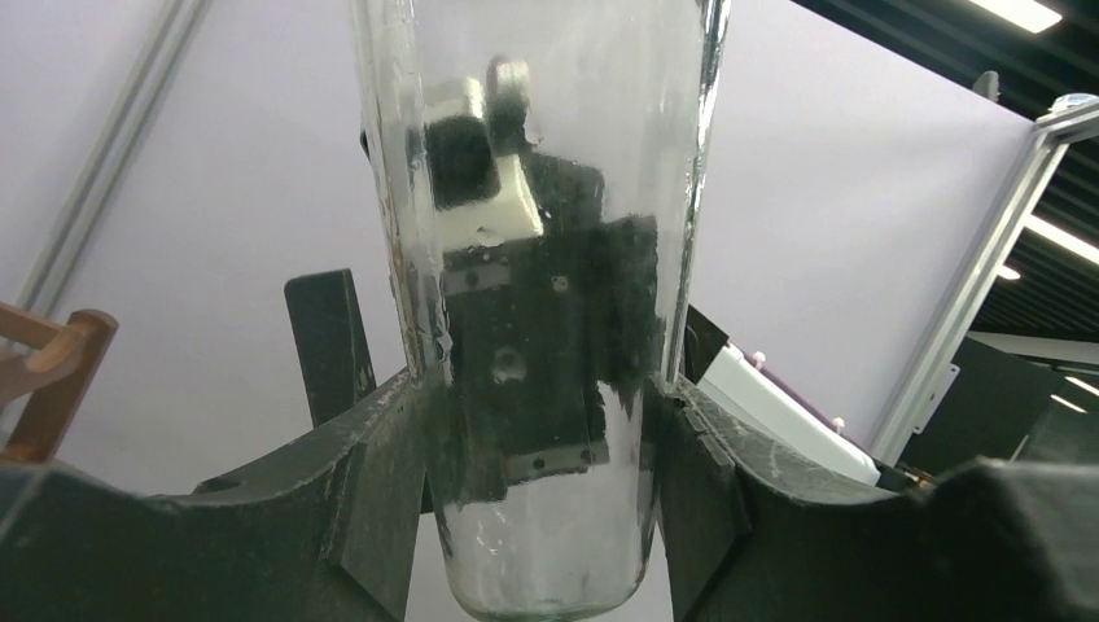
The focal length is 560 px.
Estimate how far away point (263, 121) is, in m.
0.70
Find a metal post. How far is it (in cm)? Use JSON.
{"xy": [986, 248], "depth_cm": 67.4}
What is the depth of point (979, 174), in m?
0.70
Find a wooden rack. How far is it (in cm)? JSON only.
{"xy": [52, 369], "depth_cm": 38.5}
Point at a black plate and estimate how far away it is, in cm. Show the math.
Location: (324, 342)
Edges: (298, 353), (365, 339)
Apparent span = √((365 - 298)² + (353 - 339)²) = 68 px
True span ≈ 2.3 cm
Distance from the camera = focal length × true span / apparent span = 560 × 2.3 / 68 = 18.9 cm
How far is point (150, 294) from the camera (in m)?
0.70
